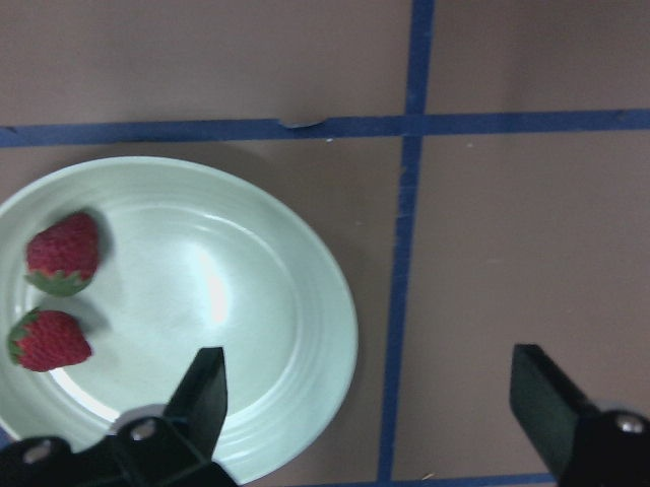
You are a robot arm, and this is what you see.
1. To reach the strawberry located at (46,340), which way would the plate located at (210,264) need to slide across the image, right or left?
Left
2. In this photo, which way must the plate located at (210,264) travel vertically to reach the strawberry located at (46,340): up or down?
Down
